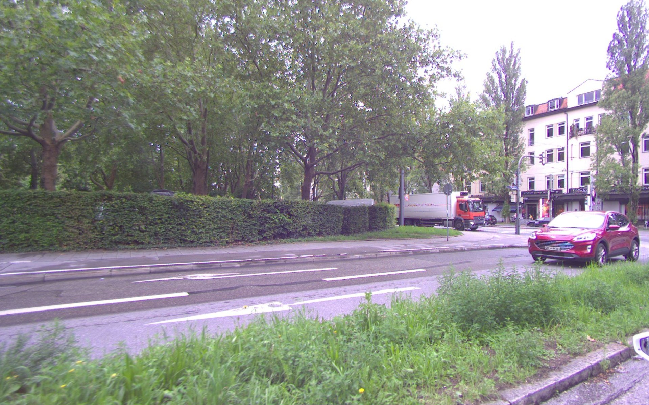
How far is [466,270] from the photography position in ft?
28.1

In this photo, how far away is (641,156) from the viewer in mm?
45397

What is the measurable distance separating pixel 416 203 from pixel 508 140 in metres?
30.0

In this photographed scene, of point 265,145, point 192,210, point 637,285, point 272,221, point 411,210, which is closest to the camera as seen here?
point 637,285

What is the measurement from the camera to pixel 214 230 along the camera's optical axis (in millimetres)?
12840

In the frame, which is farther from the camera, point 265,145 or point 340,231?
point 340,231

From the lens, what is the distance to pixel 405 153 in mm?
19782

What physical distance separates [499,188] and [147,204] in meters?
56.4

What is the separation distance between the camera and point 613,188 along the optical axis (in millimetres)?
40850

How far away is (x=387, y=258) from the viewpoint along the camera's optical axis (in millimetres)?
10776

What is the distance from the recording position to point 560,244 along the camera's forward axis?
402 inches

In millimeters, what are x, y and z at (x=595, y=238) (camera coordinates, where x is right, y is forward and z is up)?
(7921, 9813, -947)

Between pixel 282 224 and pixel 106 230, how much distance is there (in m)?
6.53

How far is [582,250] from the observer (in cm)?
983

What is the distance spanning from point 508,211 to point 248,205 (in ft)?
200

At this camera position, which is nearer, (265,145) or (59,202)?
(59,202)

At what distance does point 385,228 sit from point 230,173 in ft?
111

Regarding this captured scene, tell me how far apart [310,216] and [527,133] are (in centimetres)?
5789

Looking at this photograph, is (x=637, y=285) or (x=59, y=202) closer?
(x=637, y=285)

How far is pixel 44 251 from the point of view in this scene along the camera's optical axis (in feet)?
31.5

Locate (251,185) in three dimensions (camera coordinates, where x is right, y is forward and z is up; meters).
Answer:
(-11.80, 52.22, 2.91)

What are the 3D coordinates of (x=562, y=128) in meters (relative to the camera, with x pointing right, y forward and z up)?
(38.25, 54.04, 11.97)

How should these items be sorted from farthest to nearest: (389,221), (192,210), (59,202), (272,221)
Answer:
(389,221) > (272,221) > (192,210) > (59,202)
